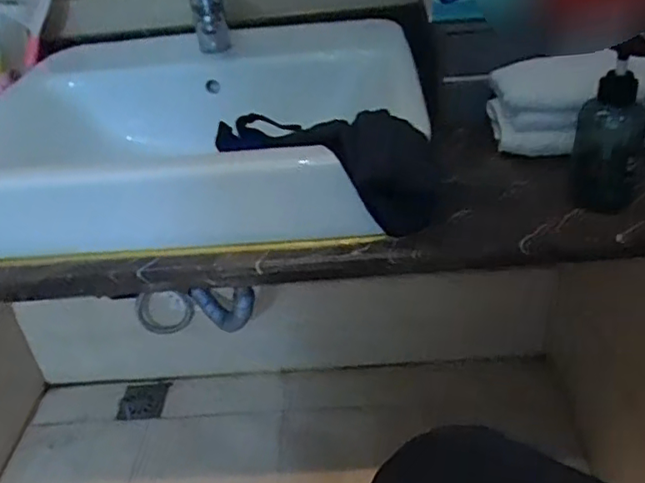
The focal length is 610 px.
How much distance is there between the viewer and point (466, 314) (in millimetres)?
1209

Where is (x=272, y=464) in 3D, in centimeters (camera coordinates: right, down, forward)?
(-10.1, 45.5, 124.5)

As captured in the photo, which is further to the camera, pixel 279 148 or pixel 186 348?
pixel 186 348

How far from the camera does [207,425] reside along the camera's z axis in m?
1.257

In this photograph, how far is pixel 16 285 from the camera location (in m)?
0.624

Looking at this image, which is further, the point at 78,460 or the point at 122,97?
the point at 78,460

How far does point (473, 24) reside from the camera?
2.270 feet

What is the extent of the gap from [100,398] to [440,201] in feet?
3.243

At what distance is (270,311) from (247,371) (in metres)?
0.193

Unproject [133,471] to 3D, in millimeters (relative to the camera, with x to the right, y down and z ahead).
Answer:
(-385, 470, 1242)

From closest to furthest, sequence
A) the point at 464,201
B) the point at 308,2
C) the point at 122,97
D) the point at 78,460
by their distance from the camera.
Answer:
the point at 464,201 < the point at 122,97 < the point at 308,2 < the point at 78,460

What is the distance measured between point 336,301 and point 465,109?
0.488 metres

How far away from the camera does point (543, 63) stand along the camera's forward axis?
0.717m

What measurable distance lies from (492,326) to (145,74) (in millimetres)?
811

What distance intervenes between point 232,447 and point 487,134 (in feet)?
2.779

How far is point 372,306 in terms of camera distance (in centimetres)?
118.6

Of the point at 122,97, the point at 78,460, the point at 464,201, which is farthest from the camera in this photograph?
the point at 78,460

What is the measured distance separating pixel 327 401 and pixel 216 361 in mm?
248

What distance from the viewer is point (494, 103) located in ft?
2.163

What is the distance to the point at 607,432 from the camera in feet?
3.493

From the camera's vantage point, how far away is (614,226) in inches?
23.29

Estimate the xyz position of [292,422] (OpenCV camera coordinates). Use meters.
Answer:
(-0.061, 0.373, 1.256)
